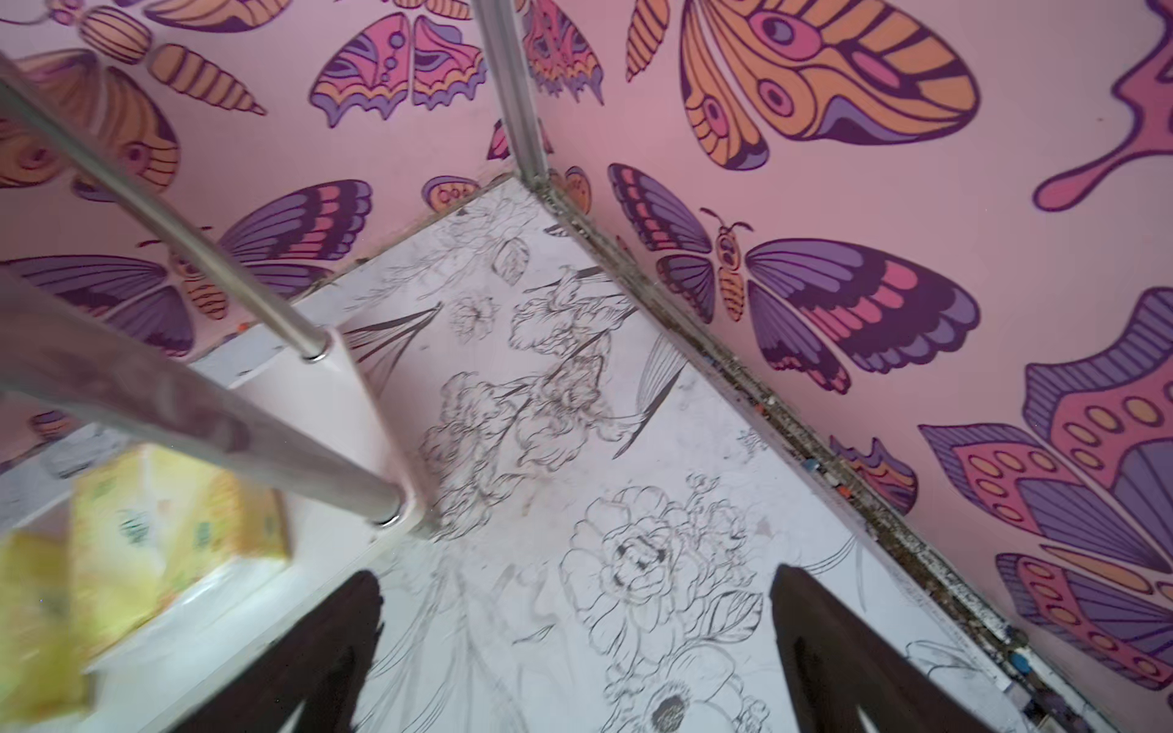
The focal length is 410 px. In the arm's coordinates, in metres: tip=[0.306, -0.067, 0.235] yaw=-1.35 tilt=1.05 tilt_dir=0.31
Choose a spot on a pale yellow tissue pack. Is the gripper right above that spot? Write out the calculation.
Pale yellow tissue pack: pixel (177, 530)
Going straight down, the gripper lands at: (627, 629)
Offset right in the picture ≈ -0.269 m
Offset up in the picture ≈ 0.044 m
Picture right, in the arm's axes = (cos(yaw), sin(yaw)) = (cos(-1.35), sin(-1.35)) = (0.219, -0.976)
Picture up, in the arm's axes = (-sin(yaw), cos(yaw)) = (0.976, 0.219)
Move = offset right · picture right + offset up · picture up = -0.269 · (0.219, -0.976) + 0.044 · (0.976, 0.219) = (-0.016, 0.272) m
New position = tip + move = (0.306, -0.067) + (-0.016, 0.272) = (0.290, 0.205) m
Length of the move = √((-0.016)² + 0.272²) = 0.272 m
Lined up (within 0.02 m)? 0.272 ≥ 0.02, so no
